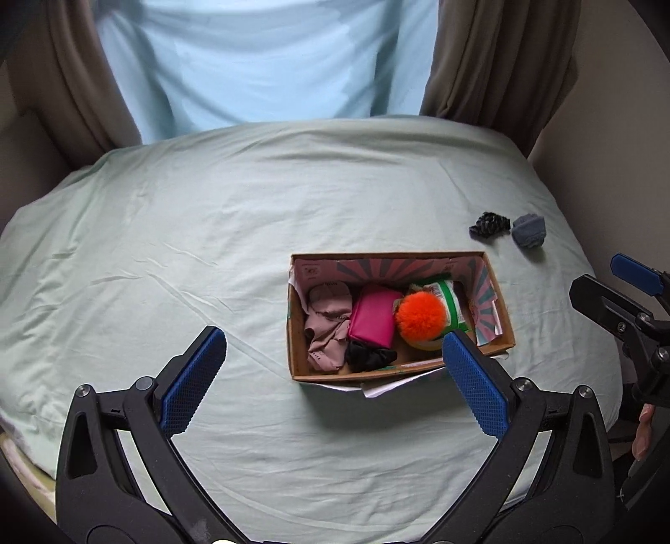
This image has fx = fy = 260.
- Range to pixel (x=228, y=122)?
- 86.7 centimetres
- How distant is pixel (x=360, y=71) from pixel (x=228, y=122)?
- 54.7 centimetres
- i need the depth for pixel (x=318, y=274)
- 38.6 centimetres
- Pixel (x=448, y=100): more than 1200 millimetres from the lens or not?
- No
